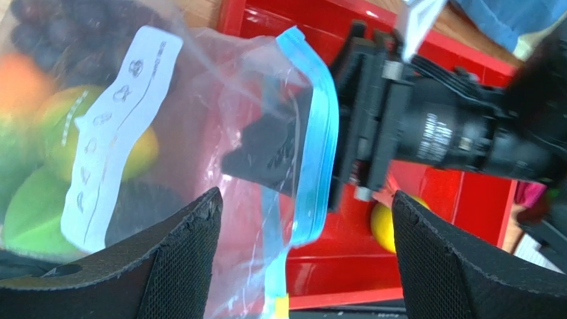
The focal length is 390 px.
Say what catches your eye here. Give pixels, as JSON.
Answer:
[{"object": "green star fruit", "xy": [36, 207]}, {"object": "white label", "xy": [116, 140]}]

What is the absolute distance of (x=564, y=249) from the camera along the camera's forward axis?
20.5cm

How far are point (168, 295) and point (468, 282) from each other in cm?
6.7

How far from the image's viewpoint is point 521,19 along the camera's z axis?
455mm

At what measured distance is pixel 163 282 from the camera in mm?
92

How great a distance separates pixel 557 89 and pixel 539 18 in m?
0.371

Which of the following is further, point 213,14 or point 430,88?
point 213,14

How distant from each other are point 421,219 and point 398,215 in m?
0.027

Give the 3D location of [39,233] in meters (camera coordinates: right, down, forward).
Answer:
(-0.143, 0.044, 0.238)

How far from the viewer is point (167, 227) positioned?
0.354ft

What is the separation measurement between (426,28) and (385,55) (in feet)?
0.096

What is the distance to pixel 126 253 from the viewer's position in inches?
3.53

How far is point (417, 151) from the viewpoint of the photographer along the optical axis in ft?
0.738

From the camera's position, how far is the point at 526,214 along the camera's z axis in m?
0.227

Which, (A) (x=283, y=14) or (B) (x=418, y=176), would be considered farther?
(B) (x=418, y=176)

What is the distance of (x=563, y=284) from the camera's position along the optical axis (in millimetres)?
64

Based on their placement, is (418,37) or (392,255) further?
(392,255)

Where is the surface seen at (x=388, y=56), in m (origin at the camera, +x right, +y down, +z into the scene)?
(0.055, -0.054, 0.198)
